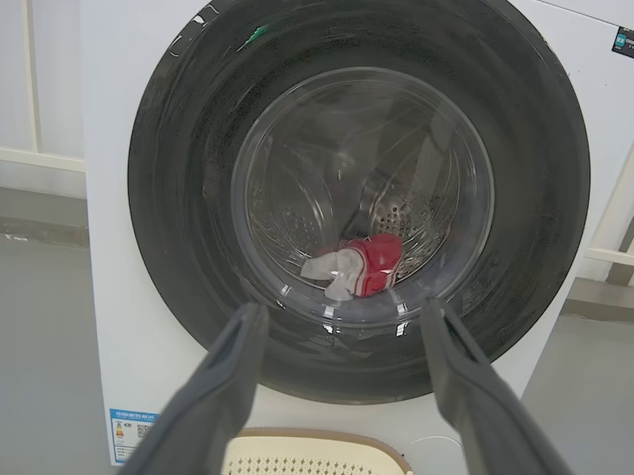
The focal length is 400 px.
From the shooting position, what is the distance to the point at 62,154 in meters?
1.079

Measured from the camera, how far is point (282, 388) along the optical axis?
460 mm

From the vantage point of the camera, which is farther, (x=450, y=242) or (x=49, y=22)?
(x=49, y=22)

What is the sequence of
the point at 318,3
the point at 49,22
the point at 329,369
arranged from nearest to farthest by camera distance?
1. the point at 318,3
2. the point at 329,369
3. the point at 49,22

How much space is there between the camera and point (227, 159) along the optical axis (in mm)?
402

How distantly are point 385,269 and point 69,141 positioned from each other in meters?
0.957

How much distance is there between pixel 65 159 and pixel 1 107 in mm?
189

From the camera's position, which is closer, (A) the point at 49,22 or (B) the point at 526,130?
(B) the point at 526,130

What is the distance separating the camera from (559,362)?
3.089 feet

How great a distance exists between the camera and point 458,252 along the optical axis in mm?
456

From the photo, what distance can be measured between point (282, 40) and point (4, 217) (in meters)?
1.076

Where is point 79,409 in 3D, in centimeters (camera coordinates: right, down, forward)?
(-38.7, 28.3, 66.7)

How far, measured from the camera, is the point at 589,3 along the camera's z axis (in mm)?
348

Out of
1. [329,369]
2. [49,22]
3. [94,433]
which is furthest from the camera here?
[49,22]

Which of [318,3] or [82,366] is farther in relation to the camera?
[82,366]

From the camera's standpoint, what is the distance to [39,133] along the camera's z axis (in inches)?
41.13

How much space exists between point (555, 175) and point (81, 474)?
0.719 meters

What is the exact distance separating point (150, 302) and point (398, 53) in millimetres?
370

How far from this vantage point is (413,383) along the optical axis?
17.77 inches

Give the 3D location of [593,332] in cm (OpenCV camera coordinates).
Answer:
(83.1, 28.8, 109.4)

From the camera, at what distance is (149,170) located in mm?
369

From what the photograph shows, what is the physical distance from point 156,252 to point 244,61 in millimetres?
203

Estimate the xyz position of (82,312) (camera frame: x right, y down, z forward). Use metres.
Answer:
(-0.508, 0.164, 0.893)
